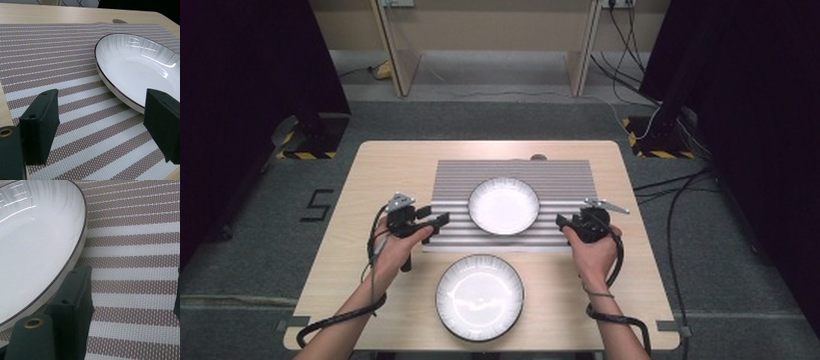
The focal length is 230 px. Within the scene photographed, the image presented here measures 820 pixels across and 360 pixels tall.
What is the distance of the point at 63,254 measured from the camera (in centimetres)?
22.1

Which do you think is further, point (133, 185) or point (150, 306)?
point (133, 185)

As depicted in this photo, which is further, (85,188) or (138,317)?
(85,188)

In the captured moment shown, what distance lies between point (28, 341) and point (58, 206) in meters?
0.201

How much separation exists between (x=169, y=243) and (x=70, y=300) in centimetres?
12.8

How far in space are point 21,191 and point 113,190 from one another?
10.6 centimetres

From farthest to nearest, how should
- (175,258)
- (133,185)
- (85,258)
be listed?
(133,185)
(85,258)
(175,258)

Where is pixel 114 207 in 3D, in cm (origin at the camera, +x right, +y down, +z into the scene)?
(2.6, -6.4, 22.9)

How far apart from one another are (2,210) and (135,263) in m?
0.179

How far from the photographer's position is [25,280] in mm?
222

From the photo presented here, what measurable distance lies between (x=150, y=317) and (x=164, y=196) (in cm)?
12.3

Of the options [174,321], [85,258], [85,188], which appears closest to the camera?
[174,321]

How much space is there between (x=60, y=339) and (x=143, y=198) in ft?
0.599

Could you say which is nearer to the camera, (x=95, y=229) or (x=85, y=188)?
(x=95, y=229)

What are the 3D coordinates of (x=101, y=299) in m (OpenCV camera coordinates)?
(0.009, 0.023, 0.177)

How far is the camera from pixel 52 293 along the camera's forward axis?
0.167 meters

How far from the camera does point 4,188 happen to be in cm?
27.0

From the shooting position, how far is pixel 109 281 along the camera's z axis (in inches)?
7.20

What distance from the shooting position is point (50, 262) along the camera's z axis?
22.2 centimetres

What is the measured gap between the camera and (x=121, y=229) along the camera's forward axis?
210 millimetres

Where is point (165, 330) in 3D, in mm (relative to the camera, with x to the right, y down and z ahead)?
(50, 40, 144)

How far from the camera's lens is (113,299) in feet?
0.568

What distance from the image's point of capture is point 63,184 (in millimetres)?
236
